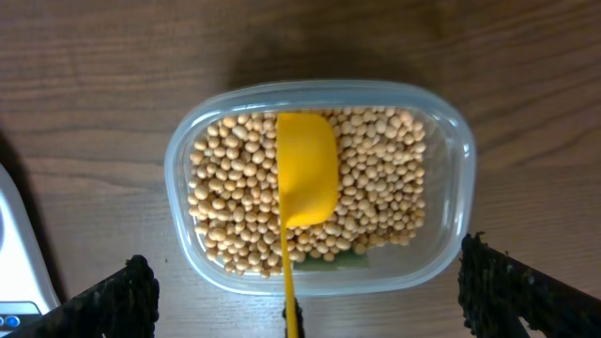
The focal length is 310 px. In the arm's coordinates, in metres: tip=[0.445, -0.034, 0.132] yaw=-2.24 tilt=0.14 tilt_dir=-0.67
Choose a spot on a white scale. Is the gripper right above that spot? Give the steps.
White scale: pixel (28, 296)
Where the gripper would land: (298, 204)
Error right in the picture ≈ -0.223 m
Error up in the picture ≈ -0.114 m
Picture right, in the arm's axes = (cos(yaw), sin(yaw)) = (cos(-2.24), sin(-2.24)) = (-0.620, -0.784)
Picture up, in the arm's axes = (-sin(yaw), cos(yaw)) = (0.784, -0.620)
Move = error right · picture right + error up · picture up = -0.223 · (-0.620, -0.784) + (-0.114) · (0.784, -0.620) = (0.049, 0.246) m
New position = tip + move = (0.445, -0.034) + (0.049, 0.246) = (0.494, 0.212) m
Length of the move = √(0.049² + 0.246²) = 0.251 m
Lined up (within 0.02 m)? 0.251 ≥ 0.02, so no
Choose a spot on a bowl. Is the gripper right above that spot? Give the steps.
Bowl: pixel (399, 267)
Where the gripper would land: (298, 204)
Error right in the picture ≈ 0.061 m
Error up in the picture ≈ -0.048 m
Picture right, in the arm's axes = (cos(yaw), sin(yaw)) = (cos(-2.24), sin(-2.24)) = (-0.620, -0.784)
Picture up, in the arm's axes = (-sin(yaw), cos(yaw)) = (0.784, -0.620)
Move = error right · picture right + error up · picture up = 0.061 · (-0.620, -0.784) + (-0.048) · (0.784, -0.620) = (-0.075, -0.018) m
New position = tip + move = (0.445, -0.034) + (-0.075, -0.018) = (0.370, -0.052) m
Length of the move = √((-0.075)² + (-0.018)²) = 0.077 m
Lined up (within 0.02 m)? 0.077 ≥ 0.02, so no
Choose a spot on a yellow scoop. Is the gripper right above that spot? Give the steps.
Yellow scoop: pixel (307, 160)
Where the gripper would land: (298, 204)
Error right in the picture ≈ 0.005 m
Error up in the picture ≈ 0.022 m
Picture right, in the arm's axes = (cos(yaw), sin(yaw)) = (cos(-2.24), sin(-2.24)) = (-0.620, -0.784)
Picture up, in the arm's axes = (-sin(yaw), cos(yaw)) = (0.784, -0.620)
Move = error right · picture right + error up · picture up = 0.005 · (-0.620, -0.784) + 0.022 · (0.784, -0.620) = (0.014, -0.018) m
New position = tip + move = (0.445, -0.034) + (0.014, -0.018) = (0.459, -0.052) m
Length of the move = √(0.014² + (-0.018)²) = 0.023 m
Lined up (within 0.02 m)? 0.023 ≥ 0.02, so no
